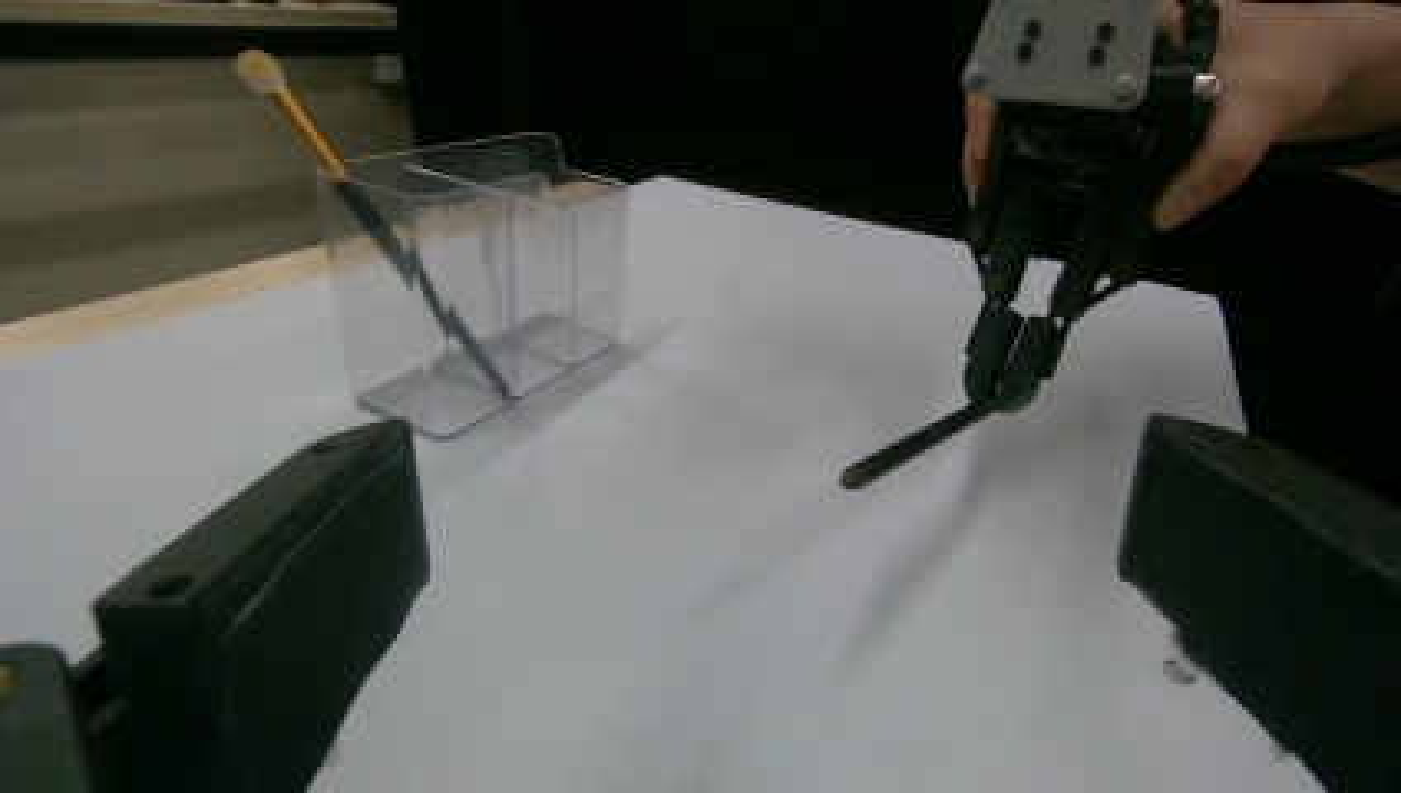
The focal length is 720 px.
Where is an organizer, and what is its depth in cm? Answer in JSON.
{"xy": [474, 232], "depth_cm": 26.7}
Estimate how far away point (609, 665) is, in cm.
20.6
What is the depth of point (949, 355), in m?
0.42
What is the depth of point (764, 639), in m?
0.22
